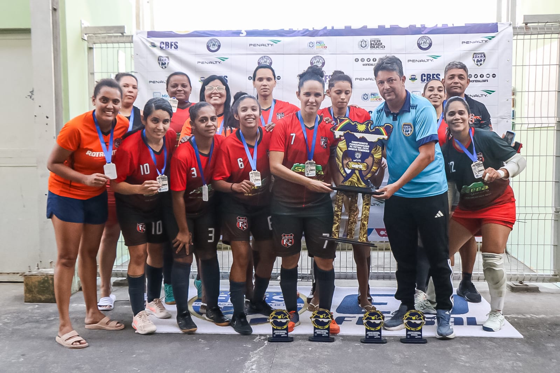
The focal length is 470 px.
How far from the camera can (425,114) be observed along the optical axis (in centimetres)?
366

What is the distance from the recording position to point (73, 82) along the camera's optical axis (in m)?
5.39

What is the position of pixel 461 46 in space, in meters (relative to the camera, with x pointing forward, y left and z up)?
(4.91, -1.89, 1.46)

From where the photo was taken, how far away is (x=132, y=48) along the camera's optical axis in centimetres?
580

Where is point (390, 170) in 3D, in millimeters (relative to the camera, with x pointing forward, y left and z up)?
(3869, -904, 133)

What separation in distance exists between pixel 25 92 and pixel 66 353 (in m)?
3.42

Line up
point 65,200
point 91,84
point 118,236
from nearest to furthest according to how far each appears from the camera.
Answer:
point 65,200
point 118,236
point 91,84

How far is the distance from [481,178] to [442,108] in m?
1.08

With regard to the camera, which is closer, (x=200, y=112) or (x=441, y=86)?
(x=200, y=112)

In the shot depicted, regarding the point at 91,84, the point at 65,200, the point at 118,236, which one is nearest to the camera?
the point at 65,200

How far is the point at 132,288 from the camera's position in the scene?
3.85 meters

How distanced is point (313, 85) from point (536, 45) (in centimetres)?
295

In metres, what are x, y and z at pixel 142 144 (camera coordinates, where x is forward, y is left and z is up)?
(3.76, 1.09, 0.33)

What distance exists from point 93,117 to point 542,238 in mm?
5183

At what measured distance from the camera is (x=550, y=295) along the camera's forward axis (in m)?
4.99

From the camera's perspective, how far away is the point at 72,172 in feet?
11.7

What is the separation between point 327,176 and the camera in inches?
153

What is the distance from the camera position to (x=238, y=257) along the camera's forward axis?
3.83m

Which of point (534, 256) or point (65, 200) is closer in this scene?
point (65, 200)

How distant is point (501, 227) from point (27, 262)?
5.12m

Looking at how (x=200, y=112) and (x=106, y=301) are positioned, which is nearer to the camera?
(x=200, y=112)

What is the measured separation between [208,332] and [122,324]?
780 millimetres

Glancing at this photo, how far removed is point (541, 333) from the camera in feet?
12.5
